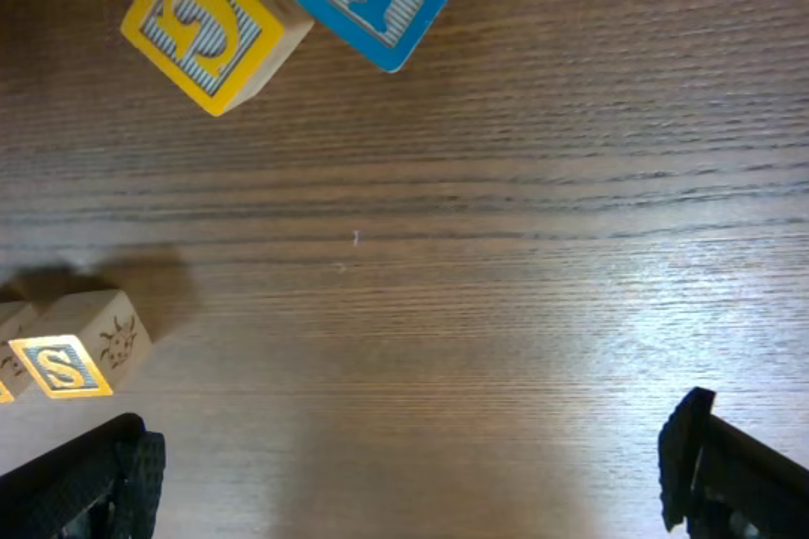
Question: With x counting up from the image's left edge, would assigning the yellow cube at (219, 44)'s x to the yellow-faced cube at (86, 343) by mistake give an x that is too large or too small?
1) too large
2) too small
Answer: 1) too large

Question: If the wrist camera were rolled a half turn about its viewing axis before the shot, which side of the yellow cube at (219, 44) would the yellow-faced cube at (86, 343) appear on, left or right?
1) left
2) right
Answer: 2) right

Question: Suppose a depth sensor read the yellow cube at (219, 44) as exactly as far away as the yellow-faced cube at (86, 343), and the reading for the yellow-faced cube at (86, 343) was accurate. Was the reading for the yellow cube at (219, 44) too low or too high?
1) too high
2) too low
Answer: 1) too high

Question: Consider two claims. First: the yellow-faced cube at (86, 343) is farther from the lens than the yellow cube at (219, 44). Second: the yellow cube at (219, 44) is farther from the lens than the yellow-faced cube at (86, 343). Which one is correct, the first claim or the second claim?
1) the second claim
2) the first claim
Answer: 2) the first claim

